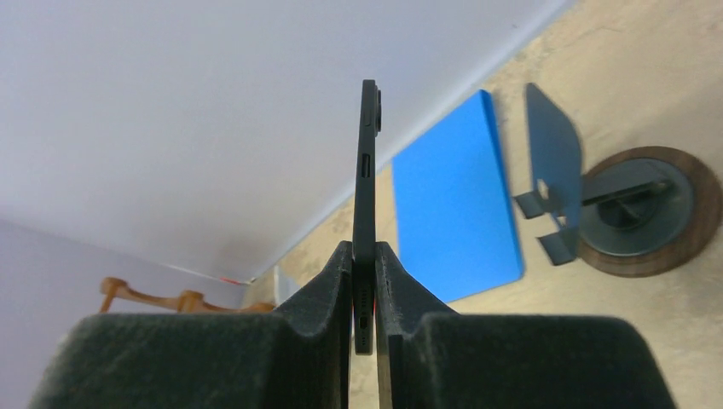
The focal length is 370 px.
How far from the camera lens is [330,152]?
1.966 feet

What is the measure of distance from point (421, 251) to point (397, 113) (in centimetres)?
21.7

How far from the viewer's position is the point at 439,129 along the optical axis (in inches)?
17.97

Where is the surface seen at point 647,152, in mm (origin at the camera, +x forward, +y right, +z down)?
(253, 193, -40)

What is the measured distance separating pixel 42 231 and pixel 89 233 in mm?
103

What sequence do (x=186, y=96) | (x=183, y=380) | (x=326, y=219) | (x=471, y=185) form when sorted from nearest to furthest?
(x=183, y=380) → (x=471, y=185) → (x=186, y=96) → (x=326, y=219)

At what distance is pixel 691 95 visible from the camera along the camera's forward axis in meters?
0.249

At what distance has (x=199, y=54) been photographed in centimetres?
46.0

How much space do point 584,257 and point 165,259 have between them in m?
0.920

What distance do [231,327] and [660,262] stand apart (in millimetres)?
275

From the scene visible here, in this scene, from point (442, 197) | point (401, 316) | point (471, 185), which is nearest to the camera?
point (401, 316)

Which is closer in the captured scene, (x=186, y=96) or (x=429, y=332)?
(x=429, y=332)

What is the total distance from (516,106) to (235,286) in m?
0.878

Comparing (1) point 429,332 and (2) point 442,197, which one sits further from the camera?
(2) point 442,197

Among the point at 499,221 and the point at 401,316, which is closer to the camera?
the point at 401,316

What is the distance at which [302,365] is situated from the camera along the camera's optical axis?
0.038m

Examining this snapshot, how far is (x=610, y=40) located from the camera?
31.9 cm

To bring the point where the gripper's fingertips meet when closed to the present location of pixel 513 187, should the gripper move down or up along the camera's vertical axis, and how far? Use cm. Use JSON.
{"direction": "up", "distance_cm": 3.8}

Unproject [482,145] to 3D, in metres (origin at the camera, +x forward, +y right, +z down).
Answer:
(0.392, 0.120, -0.069)

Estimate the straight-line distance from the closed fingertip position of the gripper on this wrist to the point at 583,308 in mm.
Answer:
196

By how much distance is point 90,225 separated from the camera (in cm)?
79.0

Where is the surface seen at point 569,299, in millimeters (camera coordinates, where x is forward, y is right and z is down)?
(270, 148, 65)

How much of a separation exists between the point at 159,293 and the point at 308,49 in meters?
0.743

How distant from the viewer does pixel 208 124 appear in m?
0.554

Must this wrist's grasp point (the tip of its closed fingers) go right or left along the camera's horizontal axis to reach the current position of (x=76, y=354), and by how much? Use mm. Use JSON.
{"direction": "left", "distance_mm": 25}

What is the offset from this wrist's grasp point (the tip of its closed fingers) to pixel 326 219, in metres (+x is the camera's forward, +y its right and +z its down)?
(0.557, -0.077, 0.001)

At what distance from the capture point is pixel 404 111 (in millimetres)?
530
